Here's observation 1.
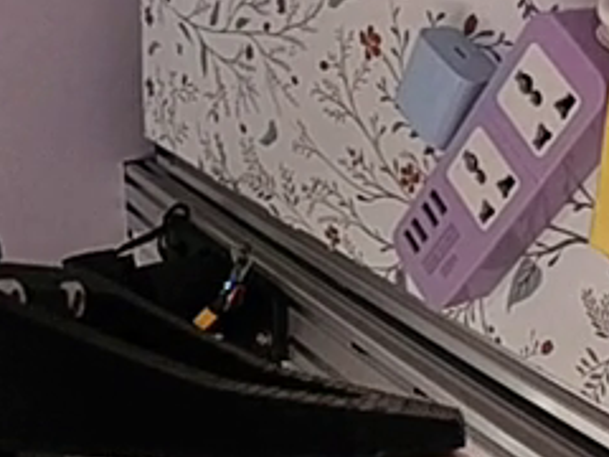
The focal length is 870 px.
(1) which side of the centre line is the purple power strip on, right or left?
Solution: right
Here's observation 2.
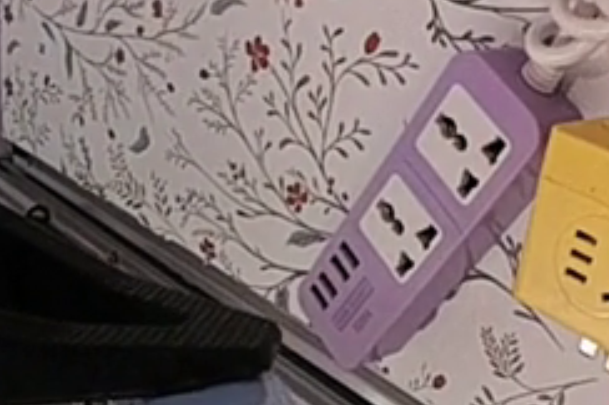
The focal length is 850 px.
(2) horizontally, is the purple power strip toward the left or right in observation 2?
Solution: right
